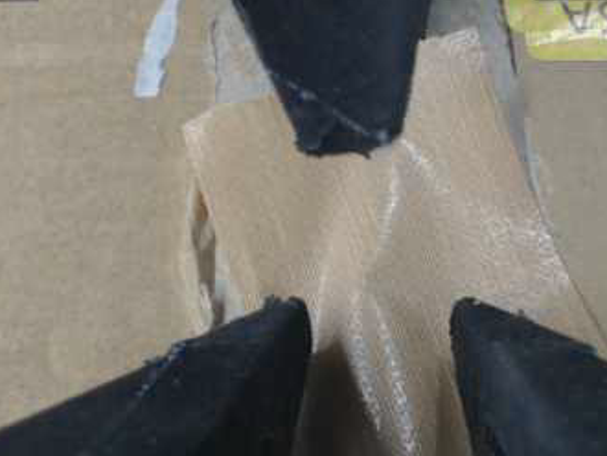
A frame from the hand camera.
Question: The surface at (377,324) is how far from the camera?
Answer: 167 millimetres.

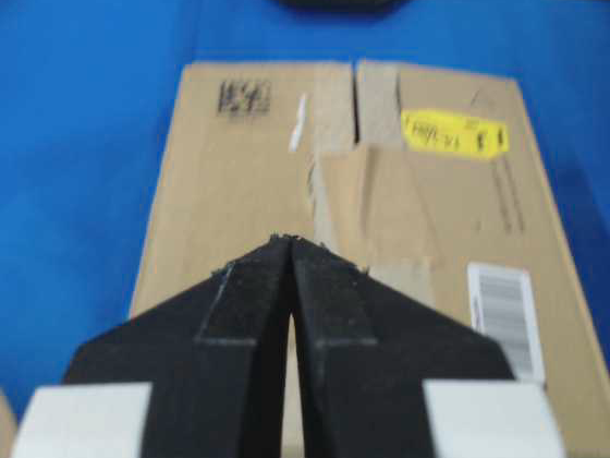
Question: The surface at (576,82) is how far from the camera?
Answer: 626 millimetres.

